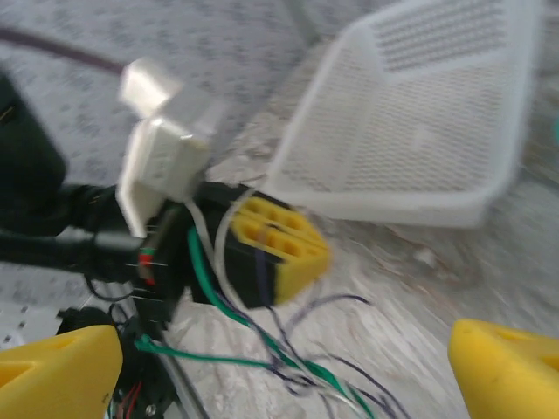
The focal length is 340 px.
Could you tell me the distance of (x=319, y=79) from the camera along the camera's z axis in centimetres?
49.9

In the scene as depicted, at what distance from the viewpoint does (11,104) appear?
0.149m

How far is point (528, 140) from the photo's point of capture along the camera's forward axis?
37.3 centimetres

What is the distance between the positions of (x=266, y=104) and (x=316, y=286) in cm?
50.0

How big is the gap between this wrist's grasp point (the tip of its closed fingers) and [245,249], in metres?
0.085

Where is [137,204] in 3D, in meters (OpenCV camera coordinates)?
(-0.072, -0.003, 0.172)

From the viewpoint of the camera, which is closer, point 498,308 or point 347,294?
point 498,308

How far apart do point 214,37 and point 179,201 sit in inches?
27.20

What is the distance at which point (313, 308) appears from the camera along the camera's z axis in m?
0.407

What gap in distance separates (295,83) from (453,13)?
363 mm

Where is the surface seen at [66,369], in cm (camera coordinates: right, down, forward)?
(-4.6, 3.4, 7.2)

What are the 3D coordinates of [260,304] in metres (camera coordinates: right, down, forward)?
(-0.011, 0.053, 0.192)

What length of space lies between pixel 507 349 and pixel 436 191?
35.4 cm

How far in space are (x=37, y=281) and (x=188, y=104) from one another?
2.363 ft

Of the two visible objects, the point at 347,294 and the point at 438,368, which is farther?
the point at 347,294

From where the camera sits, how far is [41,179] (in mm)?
172

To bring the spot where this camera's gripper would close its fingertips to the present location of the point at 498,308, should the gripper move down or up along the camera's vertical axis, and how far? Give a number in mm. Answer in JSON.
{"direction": "down", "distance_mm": 52}

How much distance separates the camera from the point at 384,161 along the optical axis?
468 mm

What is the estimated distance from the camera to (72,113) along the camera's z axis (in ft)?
2.074

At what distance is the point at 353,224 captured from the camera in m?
0.445

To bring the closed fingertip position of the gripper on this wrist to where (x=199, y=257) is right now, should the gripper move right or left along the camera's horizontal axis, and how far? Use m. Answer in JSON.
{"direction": "left", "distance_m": 0.043}

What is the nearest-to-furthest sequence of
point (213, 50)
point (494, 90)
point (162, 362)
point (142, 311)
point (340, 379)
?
1. point (142, 311)
2. point (340, 379)
3. point (494, 90)
4. point (162, 362)
5. point (213, 50)

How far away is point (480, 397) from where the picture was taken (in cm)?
8.0

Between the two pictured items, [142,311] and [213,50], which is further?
[213,50]

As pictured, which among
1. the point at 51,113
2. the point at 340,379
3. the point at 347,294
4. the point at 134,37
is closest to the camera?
the point at 340,379

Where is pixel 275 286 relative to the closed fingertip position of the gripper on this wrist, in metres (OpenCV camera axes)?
(-0.004, 0.006, 0.089)

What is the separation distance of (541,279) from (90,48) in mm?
753
